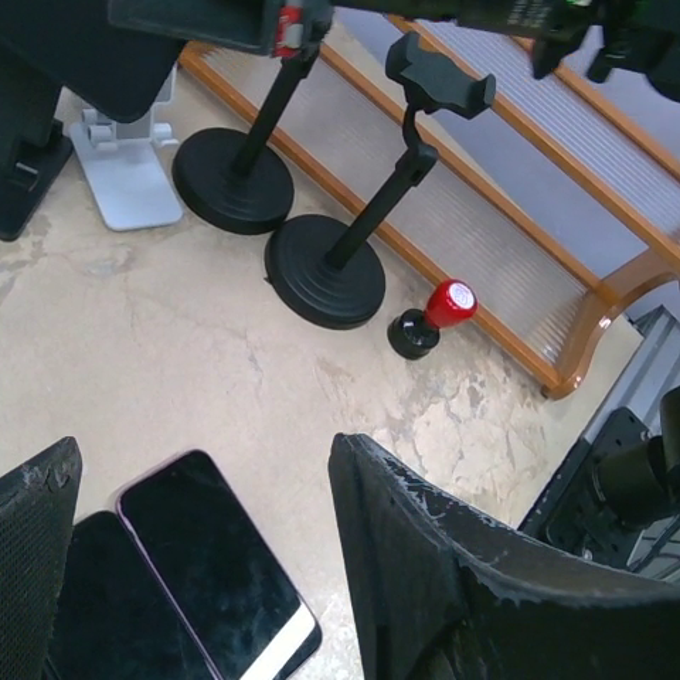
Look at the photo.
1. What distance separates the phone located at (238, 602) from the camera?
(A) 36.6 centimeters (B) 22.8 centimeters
(A)
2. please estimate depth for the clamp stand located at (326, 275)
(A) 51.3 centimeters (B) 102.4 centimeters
(A)
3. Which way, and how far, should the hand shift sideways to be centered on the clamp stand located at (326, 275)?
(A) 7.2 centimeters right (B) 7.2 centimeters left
(A)
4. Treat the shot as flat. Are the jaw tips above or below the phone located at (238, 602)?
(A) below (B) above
(B)
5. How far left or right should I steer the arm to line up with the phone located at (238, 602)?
0.1 centimeters right.
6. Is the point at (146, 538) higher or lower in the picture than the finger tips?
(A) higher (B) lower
(B)
